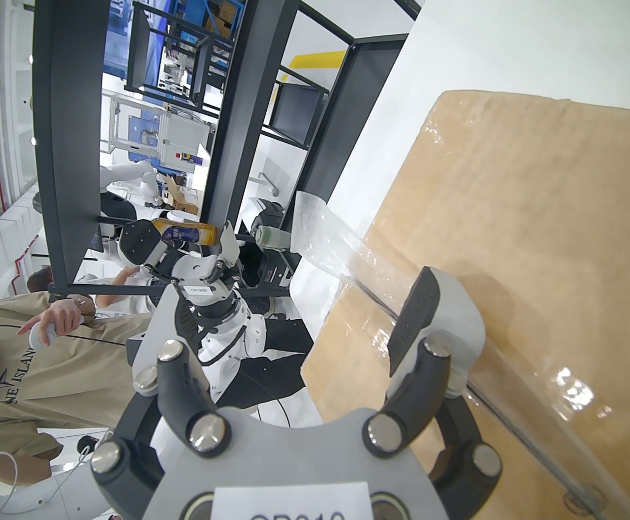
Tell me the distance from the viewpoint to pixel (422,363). 2.8 in, roughly.
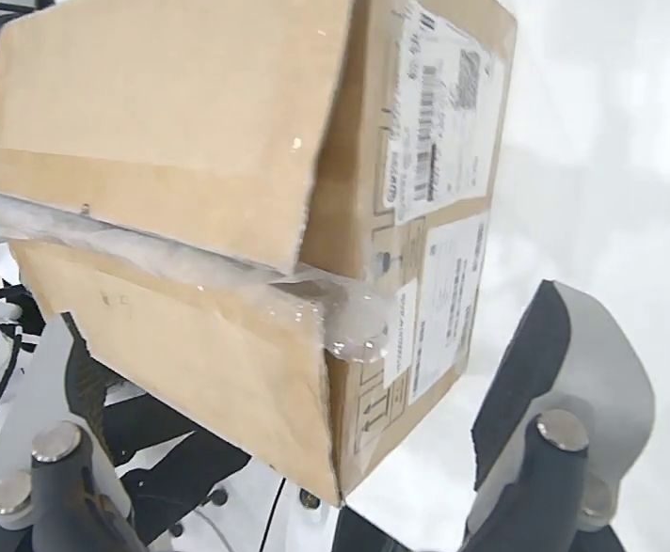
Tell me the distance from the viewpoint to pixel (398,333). 8.7 in, roughly.
